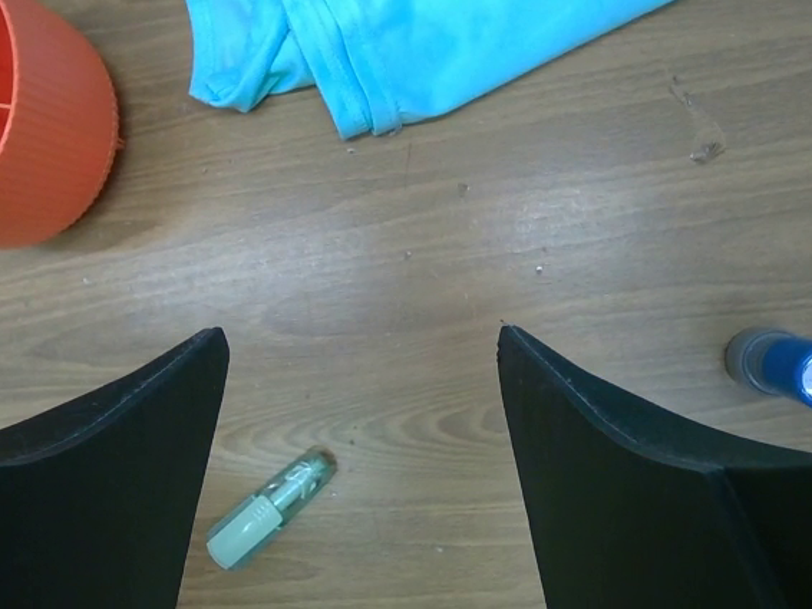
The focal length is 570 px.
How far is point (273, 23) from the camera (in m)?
0.314
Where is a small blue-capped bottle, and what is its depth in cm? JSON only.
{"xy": [782, 364], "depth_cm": 23.1}
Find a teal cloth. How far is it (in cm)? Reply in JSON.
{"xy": [405, 16], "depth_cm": 30.1}
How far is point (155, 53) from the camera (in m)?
0.347
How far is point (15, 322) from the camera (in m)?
0.360
